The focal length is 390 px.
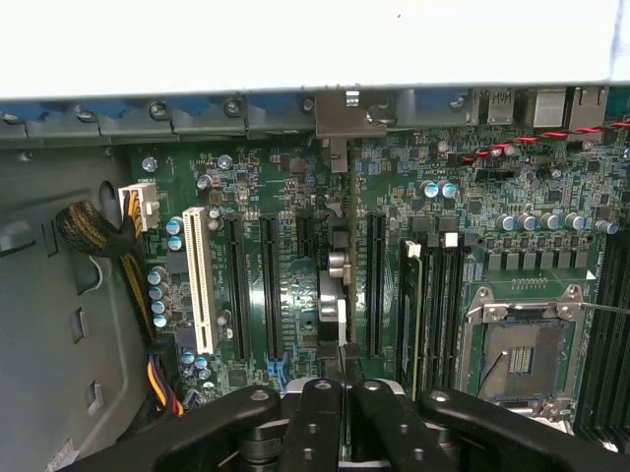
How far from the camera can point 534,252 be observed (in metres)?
0.226

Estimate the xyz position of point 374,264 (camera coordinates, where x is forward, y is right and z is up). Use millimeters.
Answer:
(227, 35, -14)

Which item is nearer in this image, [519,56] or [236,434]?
[519,56]

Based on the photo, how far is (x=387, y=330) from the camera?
24.0 cm

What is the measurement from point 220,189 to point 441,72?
6.66 inches

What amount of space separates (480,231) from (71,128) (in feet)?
0.676

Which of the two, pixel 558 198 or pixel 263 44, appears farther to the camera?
pixel 558 198

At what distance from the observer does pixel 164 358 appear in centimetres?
22.1

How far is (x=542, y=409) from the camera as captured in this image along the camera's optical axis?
0.254 m

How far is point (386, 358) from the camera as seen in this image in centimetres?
24.4

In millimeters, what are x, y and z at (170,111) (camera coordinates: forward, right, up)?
(103, -38, 35)

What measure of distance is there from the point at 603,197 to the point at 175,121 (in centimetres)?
23.7

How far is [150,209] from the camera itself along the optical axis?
19.9 centimetres

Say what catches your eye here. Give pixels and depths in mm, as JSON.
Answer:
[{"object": "empty CPU socket", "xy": [522, 344], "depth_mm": 243}, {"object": "mobo", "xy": [294, 196], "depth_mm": 219}, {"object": "blue clips", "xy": [278, 368], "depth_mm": 242}, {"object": "gpu", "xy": [337, 295], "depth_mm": 173}]

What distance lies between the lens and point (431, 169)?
217 millimetres

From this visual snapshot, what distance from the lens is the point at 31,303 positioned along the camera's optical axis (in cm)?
14.5

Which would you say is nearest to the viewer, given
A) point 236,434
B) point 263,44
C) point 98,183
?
point 263,44
